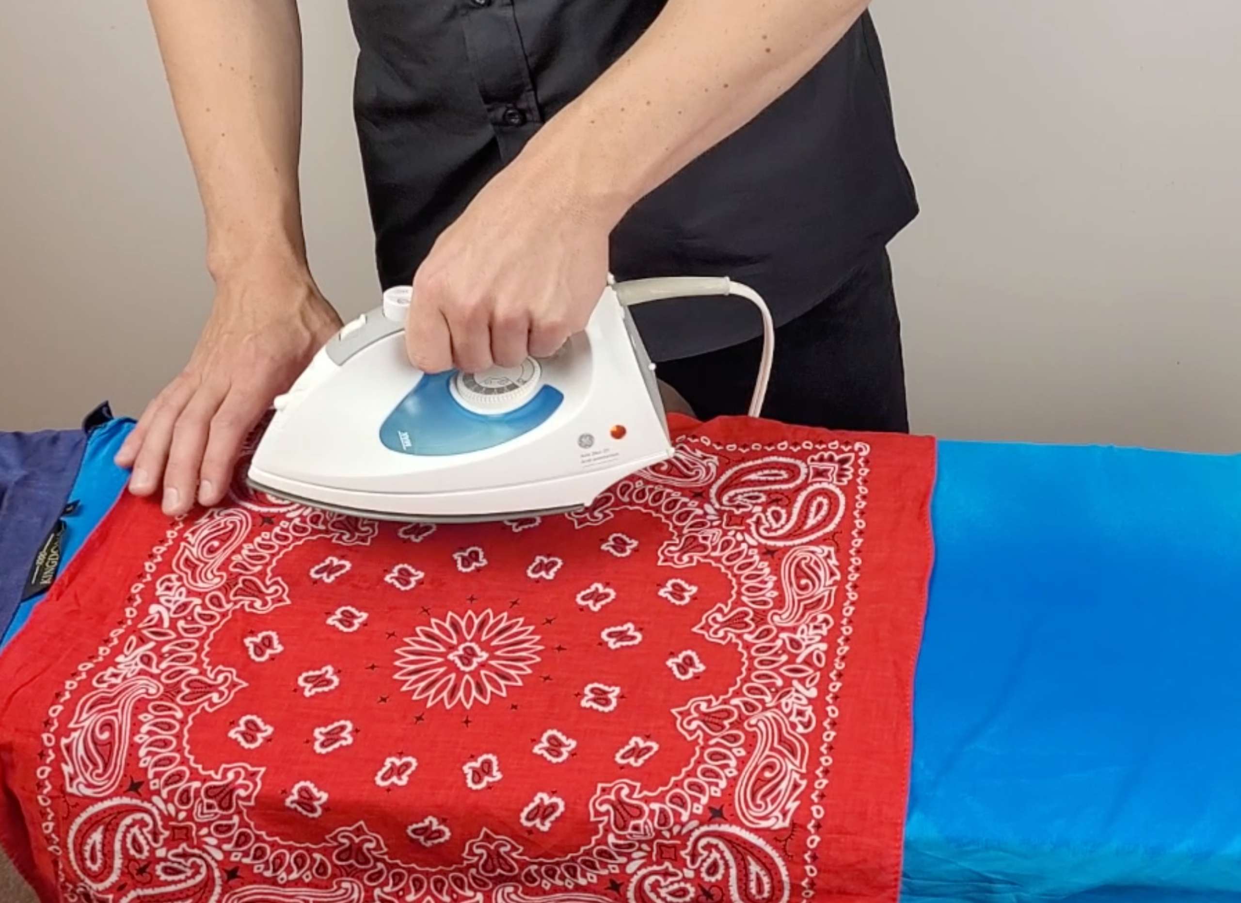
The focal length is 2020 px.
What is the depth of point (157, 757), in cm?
116.8
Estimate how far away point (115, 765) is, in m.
1.168
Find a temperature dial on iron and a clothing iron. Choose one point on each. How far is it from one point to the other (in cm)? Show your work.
Temperature dial on iron: pixel (497, 388), depth: about 127.5 cm
Clothing iron: pixel (474, 420), depth: about 126.7 cm
Difference in the image plane: about 2.5 cm
Depth difference = 127.5 - 126.7 = 0.8 cm
Straight-line distance = sqrt(difference in the image plane^2 + depth difference^2) = sqrt(2.5^2 + 0.8^2) = 2.6 cm
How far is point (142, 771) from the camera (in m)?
1.165
